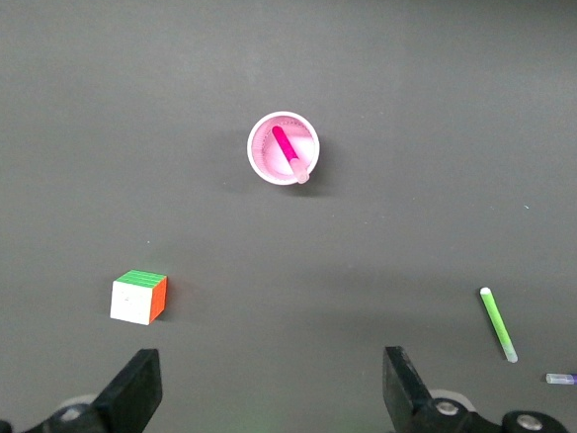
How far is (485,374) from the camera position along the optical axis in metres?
0.606

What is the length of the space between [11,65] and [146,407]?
2.148 feet

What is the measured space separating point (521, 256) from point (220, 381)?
1.727 feet

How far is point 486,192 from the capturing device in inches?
22.13

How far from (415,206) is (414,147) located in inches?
3.40

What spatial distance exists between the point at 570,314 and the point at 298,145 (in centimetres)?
49.9

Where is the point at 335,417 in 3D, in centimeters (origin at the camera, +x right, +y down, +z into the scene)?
(8.0, 34.5, 64.1)

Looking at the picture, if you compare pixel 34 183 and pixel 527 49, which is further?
pixel 34 183

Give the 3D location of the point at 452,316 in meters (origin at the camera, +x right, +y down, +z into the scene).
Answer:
(0.260, 0.160, 0.596)

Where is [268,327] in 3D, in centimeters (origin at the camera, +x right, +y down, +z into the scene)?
(-3.3, 18.3, 62.5)

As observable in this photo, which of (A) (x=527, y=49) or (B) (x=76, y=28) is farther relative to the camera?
(B) (x=76, y=28)

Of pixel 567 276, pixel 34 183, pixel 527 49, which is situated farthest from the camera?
pixel 34 183

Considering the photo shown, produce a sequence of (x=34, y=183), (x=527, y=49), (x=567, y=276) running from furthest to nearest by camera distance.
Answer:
(x=34, y=183), (x=567, y=276), (x=527, y=49)

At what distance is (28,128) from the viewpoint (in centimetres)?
60.4

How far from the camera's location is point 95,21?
1.873 feet

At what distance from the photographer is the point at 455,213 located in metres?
0.570

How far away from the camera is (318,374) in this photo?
63.0 cm

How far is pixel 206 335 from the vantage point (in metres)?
0.636

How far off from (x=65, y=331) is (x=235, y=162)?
41.8 cm

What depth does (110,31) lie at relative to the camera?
0.571m

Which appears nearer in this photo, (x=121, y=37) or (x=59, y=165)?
(x=121, y=37)

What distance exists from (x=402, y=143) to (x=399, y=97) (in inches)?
2.60

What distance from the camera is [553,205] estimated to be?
1.826ft
